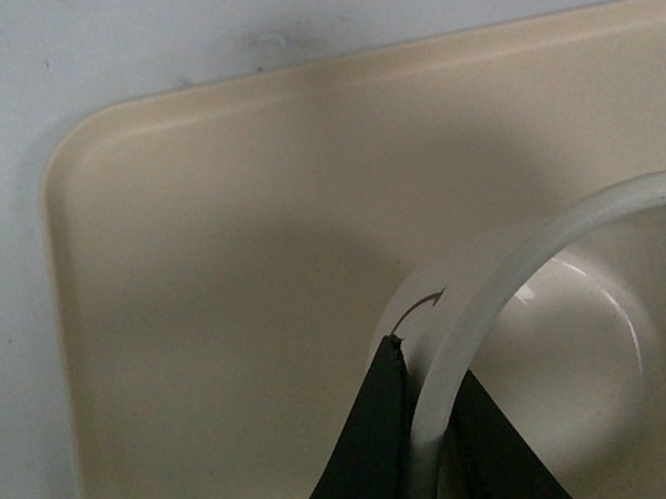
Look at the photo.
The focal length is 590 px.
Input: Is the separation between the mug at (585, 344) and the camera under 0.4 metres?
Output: Yes
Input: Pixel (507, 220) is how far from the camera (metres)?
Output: 0.22 metres
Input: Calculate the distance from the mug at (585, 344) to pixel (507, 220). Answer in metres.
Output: 0.08 metres
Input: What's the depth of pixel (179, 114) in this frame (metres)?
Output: 0.23 metres
